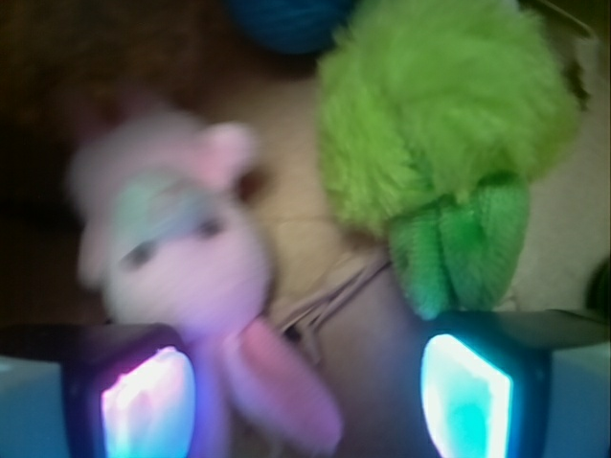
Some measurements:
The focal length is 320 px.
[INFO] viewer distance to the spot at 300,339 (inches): 3
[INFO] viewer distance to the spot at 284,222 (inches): 4
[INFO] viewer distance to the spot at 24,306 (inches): 4
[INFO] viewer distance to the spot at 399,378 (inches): 3
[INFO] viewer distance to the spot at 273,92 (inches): 4
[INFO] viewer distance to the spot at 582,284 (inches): 3
